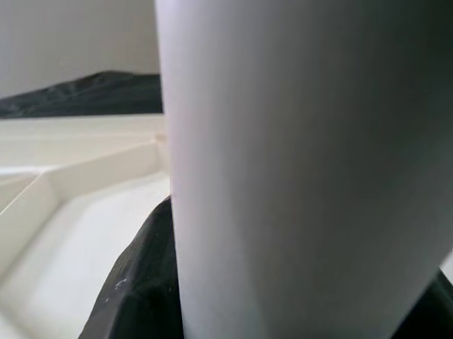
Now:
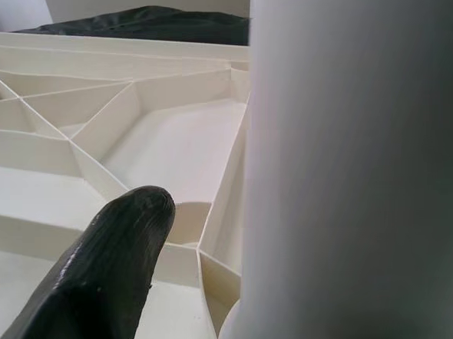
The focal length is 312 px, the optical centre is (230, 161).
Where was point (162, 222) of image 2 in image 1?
on the gripper
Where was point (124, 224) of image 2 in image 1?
on the gripper
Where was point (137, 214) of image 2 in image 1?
on the gripper
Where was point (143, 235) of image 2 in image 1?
on the gripper
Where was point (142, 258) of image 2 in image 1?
on the gripper
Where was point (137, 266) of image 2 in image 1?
on the gripper
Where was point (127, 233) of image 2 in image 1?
on the gripper
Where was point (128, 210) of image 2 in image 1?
on the gripper
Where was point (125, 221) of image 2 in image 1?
on the gripper
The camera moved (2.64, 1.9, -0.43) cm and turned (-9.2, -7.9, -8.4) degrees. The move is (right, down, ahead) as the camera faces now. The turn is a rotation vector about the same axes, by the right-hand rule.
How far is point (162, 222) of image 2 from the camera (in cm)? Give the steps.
Same point in image 1: it moves with the camera, so can't triangulate
Depth ~ 8.4 cm
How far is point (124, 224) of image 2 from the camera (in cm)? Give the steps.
Same point in image 1: it moves with the camera, so can't triangulate
Depth ~ 7.1 cm
